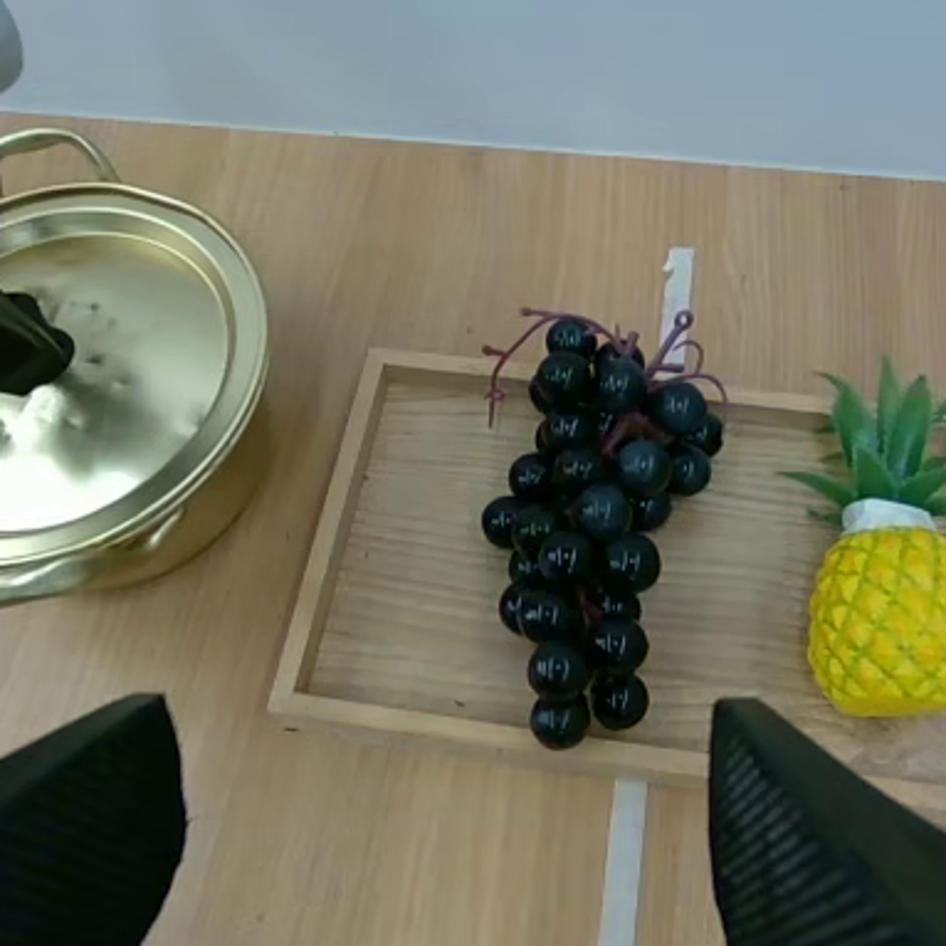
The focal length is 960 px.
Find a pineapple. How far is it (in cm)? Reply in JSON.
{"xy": [900, 638], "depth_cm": 30.5}
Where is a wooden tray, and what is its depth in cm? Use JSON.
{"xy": [401, 655], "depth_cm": 36.6}
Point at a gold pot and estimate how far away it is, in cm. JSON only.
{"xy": [92, 482], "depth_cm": 33.4}
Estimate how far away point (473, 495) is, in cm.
39.7
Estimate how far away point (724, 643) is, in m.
0.364
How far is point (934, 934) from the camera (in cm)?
6.3
